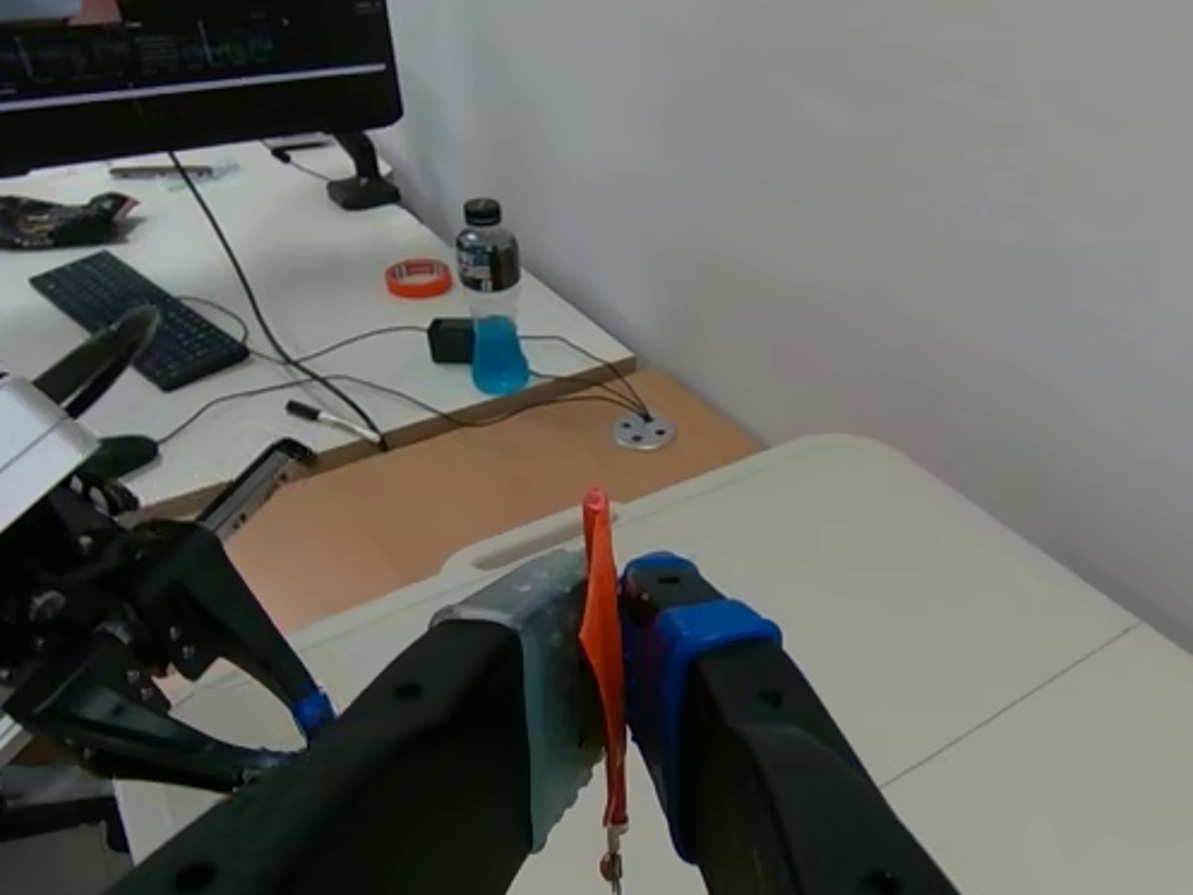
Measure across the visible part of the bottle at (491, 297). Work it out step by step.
Physical span ≈ 22.4 cm
Edge pixels: (483, 199), (499, 395)
Apparent span = √((499 - 483)² + (395 - 199)²) = 197 px
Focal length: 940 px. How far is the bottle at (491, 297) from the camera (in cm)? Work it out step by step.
Depth = focal length · physical span / apparent span = 940 · 22.4 / 197 = 106.9 cm
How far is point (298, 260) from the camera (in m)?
1.363
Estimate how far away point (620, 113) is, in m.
1.054
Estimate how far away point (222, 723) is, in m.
0.492
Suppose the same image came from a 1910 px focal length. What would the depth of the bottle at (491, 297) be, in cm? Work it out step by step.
Depth = focal length · physical span / apparent span = 1910 · 22.4 / 197 = 217.2 cm
